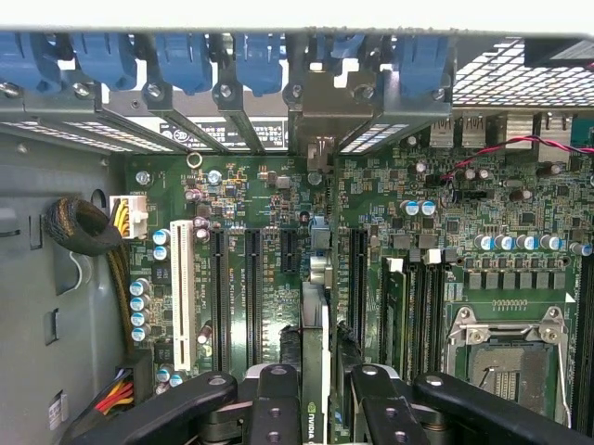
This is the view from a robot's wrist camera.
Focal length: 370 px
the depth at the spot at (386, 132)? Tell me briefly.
Its depth is about 5.3 inches.
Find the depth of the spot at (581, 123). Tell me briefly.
Estimated at 8.0 inches.
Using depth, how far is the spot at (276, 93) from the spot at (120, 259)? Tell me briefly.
approx 6.0 inches
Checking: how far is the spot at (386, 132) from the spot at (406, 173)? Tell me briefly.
About 3.4 inches, straight-line.
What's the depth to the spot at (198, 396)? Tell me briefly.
3.6 inches or so.
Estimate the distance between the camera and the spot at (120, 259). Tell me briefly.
The depth is 8.2 inches.
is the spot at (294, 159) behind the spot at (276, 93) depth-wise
Yep.
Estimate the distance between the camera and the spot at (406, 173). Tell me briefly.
8.5 inches or so.
